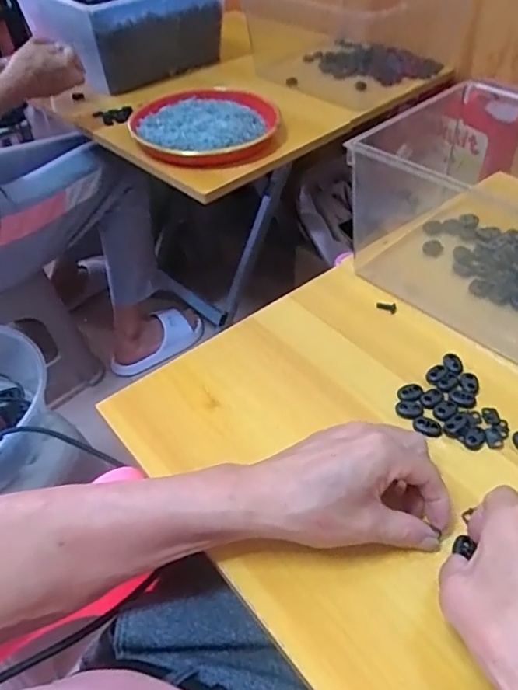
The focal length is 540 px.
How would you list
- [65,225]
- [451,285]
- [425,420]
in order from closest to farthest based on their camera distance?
[425,420] < [451,285] < [65,225]

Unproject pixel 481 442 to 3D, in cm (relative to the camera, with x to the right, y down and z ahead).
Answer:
(17.3, 7.6, 42.0)

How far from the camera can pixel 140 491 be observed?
33.6cm

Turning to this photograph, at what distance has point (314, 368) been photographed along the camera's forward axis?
0.470 metres

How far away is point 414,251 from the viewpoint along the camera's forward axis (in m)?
0.588

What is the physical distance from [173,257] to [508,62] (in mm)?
897

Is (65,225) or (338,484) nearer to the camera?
(338,484)

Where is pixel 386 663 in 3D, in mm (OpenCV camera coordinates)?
(77, 192, 325)

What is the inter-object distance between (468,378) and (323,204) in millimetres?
791

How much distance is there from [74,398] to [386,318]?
814 mm

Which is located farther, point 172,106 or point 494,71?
point 494,71

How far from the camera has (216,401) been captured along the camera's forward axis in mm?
459

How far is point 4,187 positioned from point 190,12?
20.14 inches

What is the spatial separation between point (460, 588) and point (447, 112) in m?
0.886

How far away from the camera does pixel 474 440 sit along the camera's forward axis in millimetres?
419

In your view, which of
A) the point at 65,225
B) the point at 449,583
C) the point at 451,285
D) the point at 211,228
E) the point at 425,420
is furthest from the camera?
the point at 211,228

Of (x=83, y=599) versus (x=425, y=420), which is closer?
(x=83, y=599)

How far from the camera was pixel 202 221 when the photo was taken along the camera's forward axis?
1.399 metres

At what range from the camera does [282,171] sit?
1064mm

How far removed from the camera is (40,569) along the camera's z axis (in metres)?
0.316

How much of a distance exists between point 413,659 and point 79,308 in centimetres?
121.5

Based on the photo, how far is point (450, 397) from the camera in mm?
449

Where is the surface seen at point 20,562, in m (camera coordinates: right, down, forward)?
(-0.138, 0.127, 0.313)
